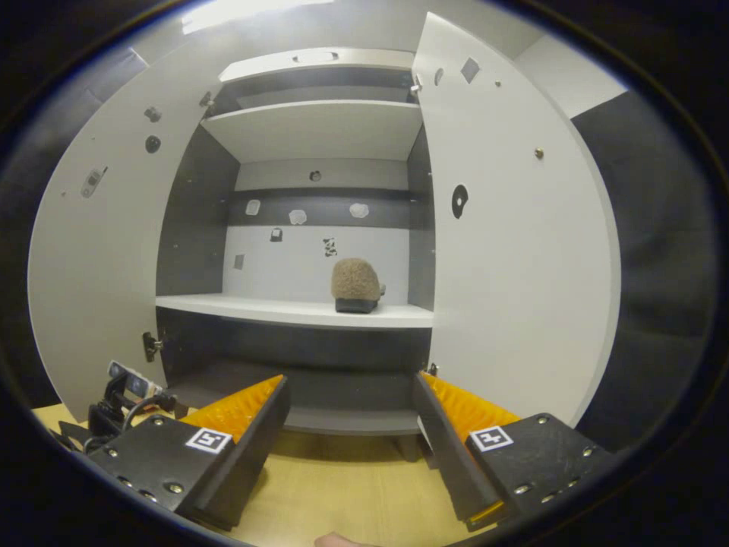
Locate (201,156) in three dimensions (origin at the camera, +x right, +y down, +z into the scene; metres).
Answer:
(-0.361, -0.304, 0.393)

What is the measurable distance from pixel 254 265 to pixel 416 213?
1.391ft

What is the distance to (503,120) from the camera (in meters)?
0.134

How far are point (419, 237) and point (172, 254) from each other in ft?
1.644

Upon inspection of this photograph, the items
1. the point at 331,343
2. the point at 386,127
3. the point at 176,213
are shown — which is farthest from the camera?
the point at 331,343

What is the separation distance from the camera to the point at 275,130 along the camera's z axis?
44.4 centimetres

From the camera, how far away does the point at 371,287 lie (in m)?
0.343

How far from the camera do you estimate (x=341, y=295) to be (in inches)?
13.19

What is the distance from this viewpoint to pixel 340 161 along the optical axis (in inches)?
23.65

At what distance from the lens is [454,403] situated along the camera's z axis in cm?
10.0

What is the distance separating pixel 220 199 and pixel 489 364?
66.1 centimetres

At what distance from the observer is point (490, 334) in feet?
0.580

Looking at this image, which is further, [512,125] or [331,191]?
[331,191]

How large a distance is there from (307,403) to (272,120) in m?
0.651

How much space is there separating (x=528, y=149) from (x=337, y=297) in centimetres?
30.1

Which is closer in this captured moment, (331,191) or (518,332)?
(518,332)

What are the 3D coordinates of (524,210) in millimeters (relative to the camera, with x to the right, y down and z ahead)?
(111, -49, 136)

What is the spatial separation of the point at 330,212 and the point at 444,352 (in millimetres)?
470

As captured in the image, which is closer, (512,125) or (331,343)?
(512,125)

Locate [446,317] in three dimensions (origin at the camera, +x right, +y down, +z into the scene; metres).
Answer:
(0.098, 0.059, 0.272)

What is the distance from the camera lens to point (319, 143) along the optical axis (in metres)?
0.523

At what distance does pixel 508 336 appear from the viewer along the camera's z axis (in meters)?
0.152

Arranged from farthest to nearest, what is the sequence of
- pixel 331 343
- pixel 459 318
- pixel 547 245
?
1. pixel 331 343
2. pixel 459 318
3. pixel 547 245
